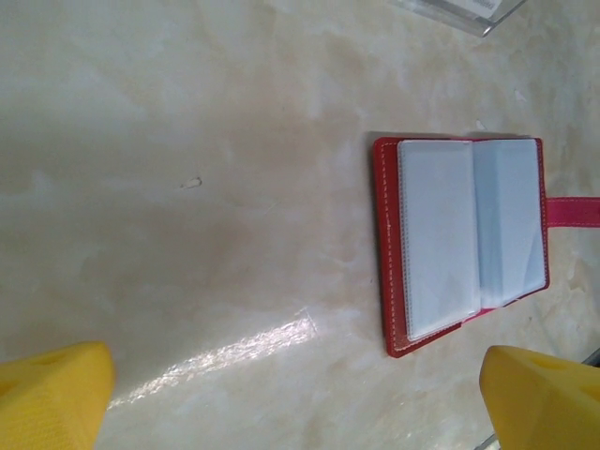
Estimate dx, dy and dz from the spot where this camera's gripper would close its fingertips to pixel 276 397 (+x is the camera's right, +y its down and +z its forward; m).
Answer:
(-0.008, 0.033, 0.052)

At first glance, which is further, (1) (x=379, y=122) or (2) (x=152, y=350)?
(1) (x=379, y=122)

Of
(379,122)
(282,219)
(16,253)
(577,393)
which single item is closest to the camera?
(577,393)

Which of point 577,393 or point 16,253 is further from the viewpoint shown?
point 16,253

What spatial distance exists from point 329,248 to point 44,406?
11.2 centimetres

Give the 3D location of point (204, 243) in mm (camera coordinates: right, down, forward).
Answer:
(-31, 5, 129)

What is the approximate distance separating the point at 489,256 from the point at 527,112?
0.11 meters

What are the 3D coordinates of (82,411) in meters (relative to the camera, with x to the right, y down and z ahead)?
(-0.048, 0.042, 0.083)

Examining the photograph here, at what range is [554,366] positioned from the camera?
0.08m

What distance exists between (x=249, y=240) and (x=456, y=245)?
0.11 metres

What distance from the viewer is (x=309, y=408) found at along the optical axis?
155mm

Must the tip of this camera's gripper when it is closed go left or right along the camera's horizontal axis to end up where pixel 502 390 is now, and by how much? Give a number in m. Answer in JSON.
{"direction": "right", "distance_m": 0.049}

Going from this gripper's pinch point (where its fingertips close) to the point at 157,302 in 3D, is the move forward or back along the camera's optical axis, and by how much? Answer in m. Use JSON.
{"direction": "forward", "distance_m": 0.027}

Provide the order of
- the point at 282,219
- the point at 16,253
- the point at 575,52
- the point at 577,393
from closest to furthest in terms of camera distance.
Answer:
the point at 577,393 → the point at 16,253 → the point at 282,219 → the point at 575,52

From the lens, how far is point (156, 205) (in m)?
0.12

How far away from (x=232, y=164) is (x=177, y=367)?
7.3 centimetres

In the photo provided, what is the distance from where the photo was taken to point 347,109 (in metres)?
0.16

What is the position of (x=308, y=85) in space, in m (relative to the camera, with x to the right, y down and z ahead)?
(0.006, -0.059, 0.152)

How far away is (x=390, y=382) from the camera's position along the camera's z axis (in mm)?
181

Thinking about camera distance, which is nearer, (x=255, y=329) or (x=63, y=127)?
(x=63, y=127)

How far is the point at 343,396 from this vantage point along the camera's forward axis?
0.17 m

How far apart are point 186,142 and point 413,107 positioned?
12.0cm

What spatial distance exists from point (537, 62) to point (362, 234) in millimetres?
204

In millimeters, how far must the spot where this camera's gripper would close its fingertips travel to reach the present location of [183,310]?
50

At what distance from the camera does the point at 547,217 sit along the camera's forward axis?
0.832ft

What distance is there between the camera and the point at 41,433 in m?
0.07

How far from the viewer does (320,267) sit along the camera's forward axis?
0.16m
